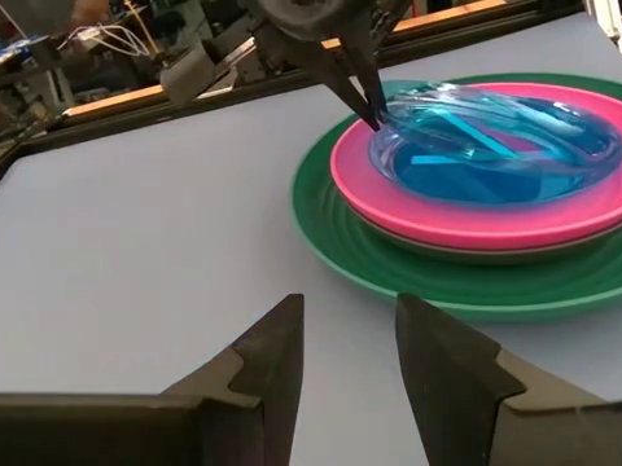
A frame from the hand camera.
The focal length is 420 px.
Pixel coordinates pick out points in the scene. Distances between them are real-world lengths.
distance point [237, 150] and point [349, 143]
Answer in a sentence.
Answer:
Going straight from point [237, 150] to point [349, 143] covers 16.8 centimetres.
Distance of point [377, 172] relative to point [122, 369]? Answer in a sentence.
Answer:
The distance separating point [122, 369] and point [377, 172] is roughly 20.1 centimetres.
dist point [582, 207] to point [131, 359]? Answer in a sentence.
Answer:
The direct distance between point [582, 207] and point [131, 359] works out to 26.4 centimetres.
Give me the range from the camera to point [122, 369]. Answer in a sentence.
Answer:
The camera sees point [122, 369] at a depth of 24.9 centimetres.
